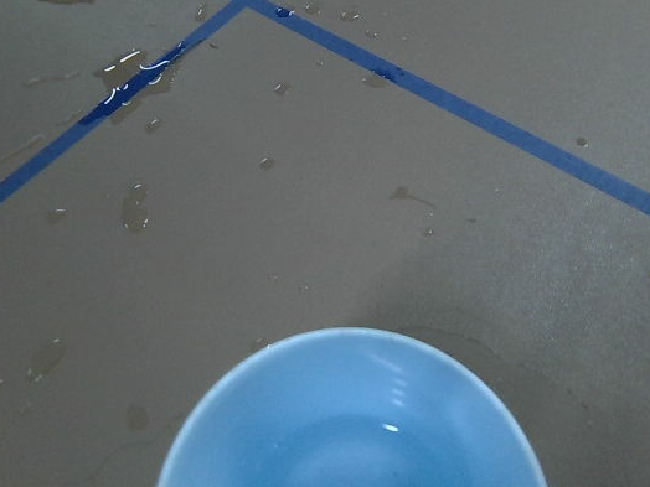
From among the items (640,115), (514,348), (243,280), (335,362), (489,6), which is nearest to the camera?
(335,362)

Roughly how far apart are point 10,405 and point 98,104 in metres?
0.146

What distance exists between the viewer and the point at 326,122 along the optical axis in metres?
0.266

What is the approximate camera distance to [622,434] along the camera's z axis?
194 mm

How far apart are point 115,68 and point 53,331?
141 millimetres

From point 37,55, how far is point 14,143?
59 mm

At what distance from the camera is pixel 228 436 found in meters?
0.146

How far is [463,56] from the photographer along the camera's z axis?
0.280m

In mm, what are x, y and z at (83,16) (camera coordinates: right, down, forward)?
(-134, -126, 314)

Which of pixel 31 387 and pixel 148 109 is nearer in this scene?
pixel 31 387

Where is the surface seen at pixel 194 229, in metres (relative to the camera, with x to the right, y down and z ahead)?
(-0.056, -0.006, 0.244)

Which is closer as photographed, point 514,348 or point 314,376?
point 314,376

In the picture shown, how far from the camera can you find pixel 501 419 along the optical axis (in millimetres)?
135

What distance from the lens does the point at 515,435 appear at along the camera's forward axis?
0.437 feet

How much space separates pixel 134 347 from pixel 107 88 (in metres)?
0.140

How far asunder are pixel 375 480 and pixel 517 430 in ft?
0.198

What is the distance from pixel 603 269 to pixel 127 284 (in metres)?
0.189

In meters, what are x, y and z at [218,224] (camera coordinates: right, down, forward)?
(-0.045, -0.008, 0.244)

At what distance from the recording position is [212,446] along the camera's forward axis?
14.0 centimetres

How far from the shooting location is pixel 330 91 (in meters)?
0.275

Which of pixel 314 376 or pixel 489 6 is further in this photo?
pixel 489 6

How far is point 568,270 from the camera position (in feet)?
0.733

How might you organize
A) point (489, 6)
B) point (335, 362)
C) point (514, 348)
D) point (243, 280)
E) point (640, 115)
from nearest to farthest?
point (335, 362) → point (514, 348) → point (243, 280) → point (640, 115) → point (489, 6)
